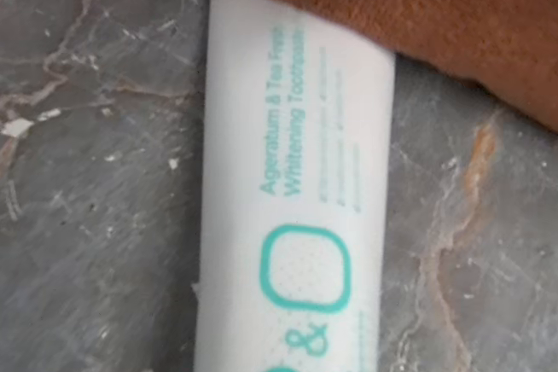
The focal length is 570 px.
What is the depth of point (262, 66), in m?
0.11
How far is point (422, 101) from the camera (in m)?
0.14
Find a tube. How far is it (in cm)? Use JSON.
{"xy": [301, 81], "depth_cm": 10.8}
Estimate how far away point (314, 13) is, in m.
0.12
